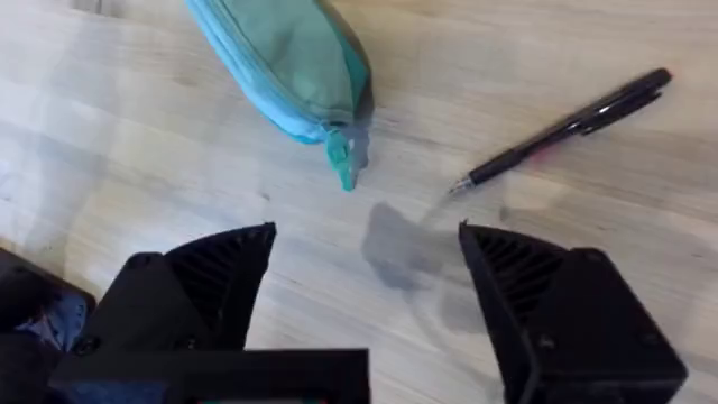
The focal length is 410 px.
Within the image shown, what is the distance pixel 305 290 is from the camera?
34.5cm

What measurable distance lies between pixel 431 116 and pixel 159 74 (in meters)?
0.26

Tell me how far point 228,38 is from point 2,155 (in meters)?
0.41

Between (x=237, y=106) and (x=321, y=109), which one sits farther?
(x=237, y=106)

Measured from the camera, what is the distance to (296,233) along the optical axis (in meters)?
0.34

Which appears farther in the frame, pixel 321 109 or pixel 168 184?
pixel 168 184

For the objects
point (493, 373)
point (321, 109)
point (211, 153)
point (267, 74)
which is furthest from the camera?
point (211, 153)

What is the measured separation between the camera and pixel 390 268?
0.32 m

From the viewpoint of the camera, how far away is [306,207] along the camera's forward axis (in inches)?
13.31

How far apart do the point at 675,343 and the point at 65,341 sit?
21.76 inches

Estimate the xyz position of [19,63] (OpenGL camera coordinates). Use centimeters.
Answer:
(-37.9, 14.6, -45.2)

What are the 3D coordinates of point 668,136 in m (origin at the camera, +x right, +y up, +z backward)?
(0.184, 0.036, -0.247)

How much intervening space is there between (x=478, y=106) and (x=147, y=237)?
33.2 cm

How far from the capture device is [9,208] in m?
0.48

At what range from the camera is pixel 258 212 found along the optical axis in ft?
1.17

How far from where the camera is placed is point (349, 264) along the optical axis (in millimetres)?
328

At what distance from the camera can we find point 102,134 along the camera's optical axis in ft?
1.36
